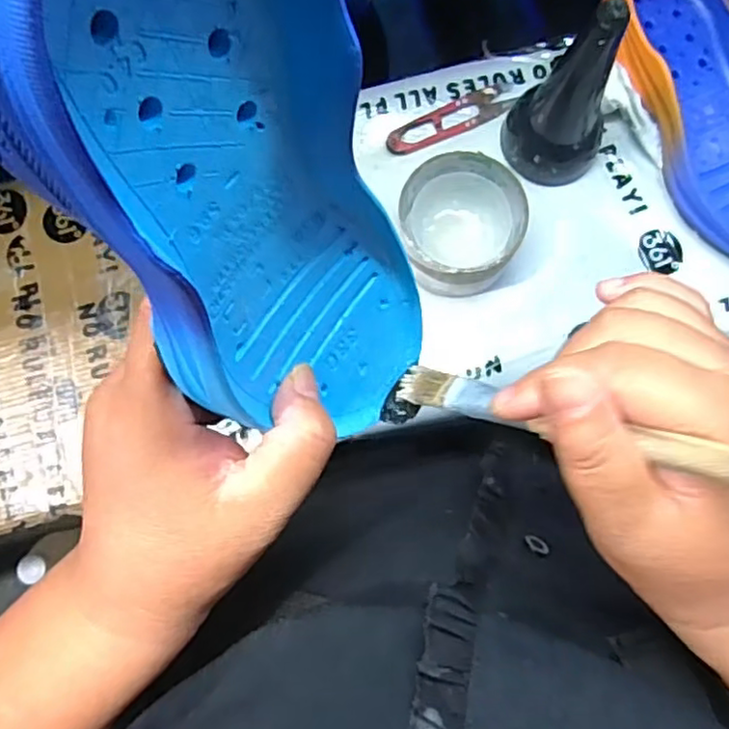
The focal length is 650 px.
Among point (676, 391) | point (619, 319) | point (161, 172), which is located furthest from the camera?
point (619, 319)

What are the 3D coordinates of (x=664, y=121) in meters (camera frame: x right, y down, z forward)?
(0.207, -0.167, 0.441)

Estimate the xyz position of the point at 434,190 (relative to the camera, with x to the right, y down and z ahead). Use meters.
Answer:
(0.048, -0.118, 0.438)

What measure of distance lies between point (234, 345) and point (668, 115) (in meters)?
0.38

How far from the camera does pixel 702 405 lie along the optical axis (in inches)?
7.51

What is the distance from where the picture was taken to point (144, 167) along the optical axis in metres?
0.14

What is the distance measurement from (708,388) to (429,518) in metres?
0.16

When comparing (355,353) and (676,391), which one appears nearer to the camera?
(676,391)

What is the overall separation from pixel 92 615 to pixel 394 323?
0.15 meters

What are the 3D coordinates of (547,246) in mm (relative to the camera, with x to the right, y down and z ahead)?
(131, -85, 462)

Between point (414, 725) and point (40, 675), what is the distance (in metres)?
0.13

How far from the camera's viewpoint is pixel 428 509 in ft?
1.07

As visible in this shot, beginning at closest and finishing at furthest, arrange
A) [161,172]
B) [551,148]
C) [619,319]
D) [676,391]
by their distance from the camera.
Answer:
[161,172] < [676,391] < [619,319] < [551,148]

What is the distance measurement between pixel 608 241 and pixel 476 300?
10.3 cm

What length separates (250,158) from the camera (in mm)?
164

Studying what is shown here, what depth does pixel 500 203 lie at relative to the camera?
17.29 inches

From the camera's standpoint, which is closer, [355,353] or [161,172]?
[161,172]

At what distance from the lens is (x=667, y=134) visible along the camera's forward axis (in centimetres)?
44.1

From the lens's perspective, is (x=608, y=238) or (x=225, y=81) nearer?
(x=225, y=81)

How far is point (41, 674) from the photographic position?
22.4 centimetres

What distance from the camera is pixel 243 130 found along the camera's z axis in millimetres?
158

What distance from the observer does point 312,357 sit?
9.53 inches
